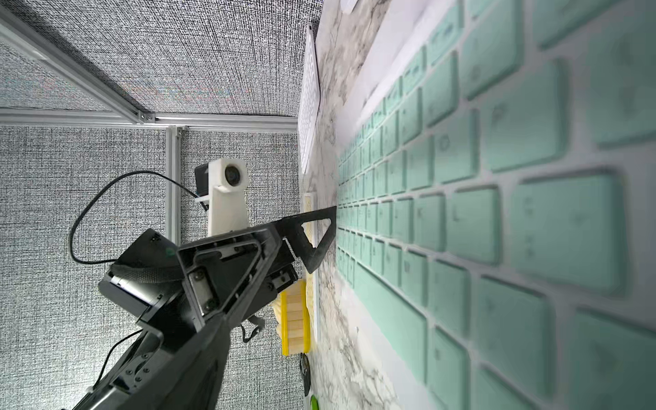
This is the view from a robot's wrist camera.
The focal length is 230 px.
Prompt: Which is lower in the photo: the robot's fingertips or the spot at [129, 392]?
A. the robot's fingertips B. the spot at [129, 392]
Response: B

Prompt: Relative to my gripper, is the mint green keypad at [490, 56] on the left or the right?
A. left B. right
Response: B

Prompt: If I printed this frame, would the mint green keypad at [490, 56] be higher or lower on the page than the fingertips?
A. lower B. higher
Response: B

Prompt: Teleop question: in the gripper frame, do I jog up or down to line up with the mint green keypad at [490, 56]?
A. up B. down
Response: A

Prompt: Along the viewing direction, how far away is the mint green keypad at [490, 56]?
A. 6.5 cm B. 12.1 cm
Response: A

